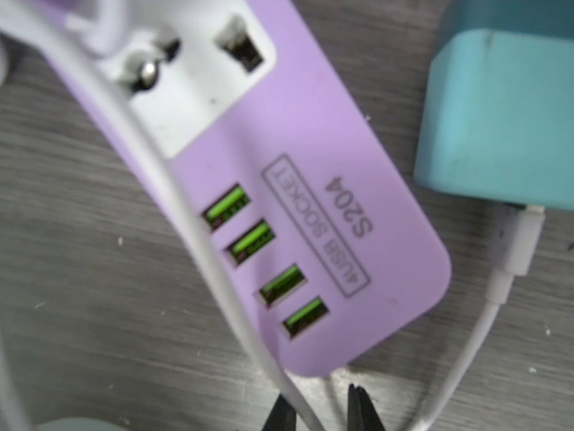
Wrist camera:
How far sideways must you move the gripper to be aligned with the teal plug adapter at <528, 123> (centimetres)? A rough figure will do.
4 to the right
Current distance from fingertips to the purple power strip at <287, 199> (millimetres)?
66
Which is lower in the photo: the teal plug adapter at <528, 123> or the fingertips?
the fingertips
